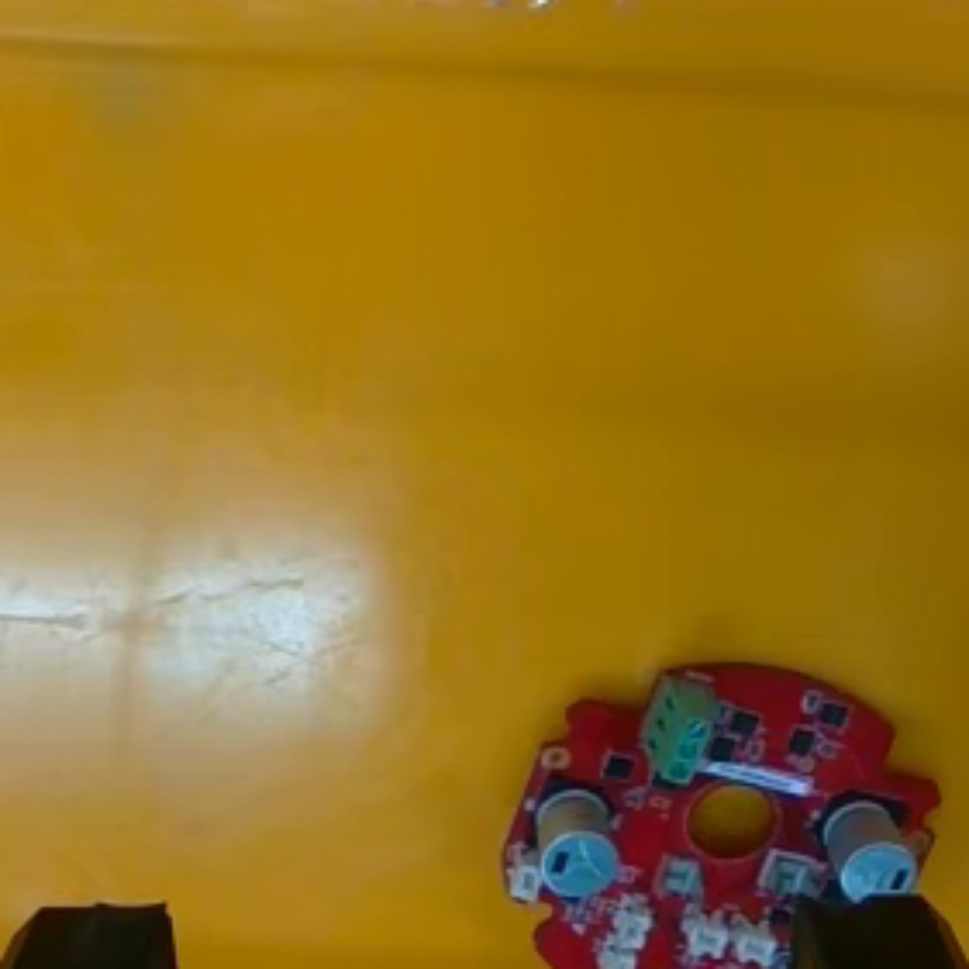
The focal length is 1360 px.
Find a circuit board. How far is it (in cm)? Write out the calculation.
Pixel: (694, 839)
Endpoints: (556, 967), (850, 695)
Apparent size = sqrt((850 - 556)^2 + (967 - 695)^2) = 401 px
Real size: about 9.1 cm
Depth = focal length * real size / apparent size = 1360 * 9.1 / 401 = 30.9 cm
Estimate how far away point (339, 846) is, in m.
0.306
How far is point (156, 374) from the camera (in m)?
0.258
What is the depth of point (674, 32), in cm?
16.6
